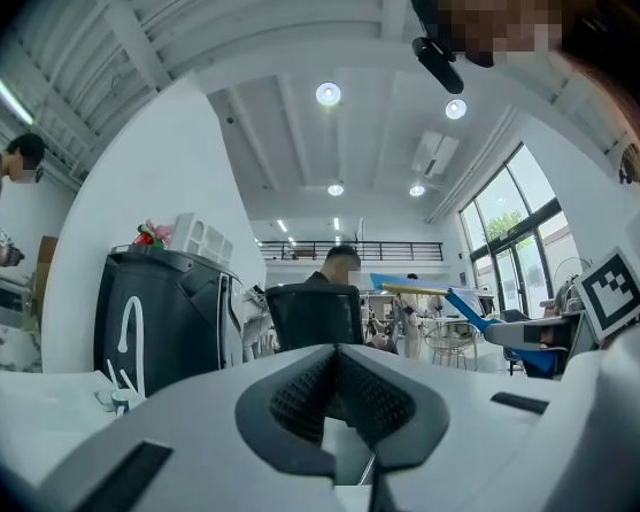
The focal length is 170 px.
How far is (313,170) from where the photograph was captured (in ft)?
20.821

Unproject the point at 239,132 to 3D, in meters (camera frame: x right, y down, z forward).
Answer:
(-2.612, -3.929, 4.696)

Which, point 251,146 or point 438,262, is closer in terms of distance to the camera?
point 251,146

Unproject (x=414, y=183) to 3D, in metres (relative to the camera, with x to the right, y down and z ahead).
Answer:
(3.656, -2.913, 6.001)

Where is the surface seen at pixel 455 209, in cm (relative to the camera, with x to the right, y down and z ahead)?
(518.4, -185.0, 548.8)

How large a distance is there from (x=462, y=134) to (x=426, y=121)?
1302 millimetres

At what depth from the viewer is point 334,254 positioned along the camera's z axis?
1005mm

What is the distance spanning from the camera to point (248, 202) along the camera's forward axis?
23.619 feet

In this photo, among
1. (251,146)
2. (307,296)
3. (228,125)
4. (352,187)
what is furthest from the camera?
(352,187)

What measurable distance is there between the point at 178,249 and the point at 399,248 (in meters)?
6.642

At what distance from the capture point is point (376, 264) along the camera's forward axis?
620.6 cm

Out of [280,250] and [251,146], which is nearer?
[251,146]

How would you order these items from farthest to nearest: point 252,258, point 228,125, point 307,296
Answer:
point 228,125 > point 252,258 > point 307,296

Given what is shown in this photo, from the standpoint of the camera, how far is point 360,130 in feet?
15.125

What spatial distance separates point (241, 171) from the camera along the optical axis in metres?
6.240

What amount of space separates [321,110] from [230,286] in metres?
5.526

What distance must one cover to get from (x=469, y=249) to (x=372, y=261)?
3.640 metres

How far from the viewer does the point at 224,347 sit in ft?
2.618

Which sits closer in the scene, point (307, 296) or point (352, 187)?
point (307, 296)

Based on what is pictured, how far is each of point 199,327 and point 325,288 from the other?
595 millimetres

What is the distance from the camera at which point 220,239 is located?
2488 mm

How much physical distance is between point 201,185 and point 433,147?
5.880m

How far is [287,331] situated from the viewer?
2.642 ft
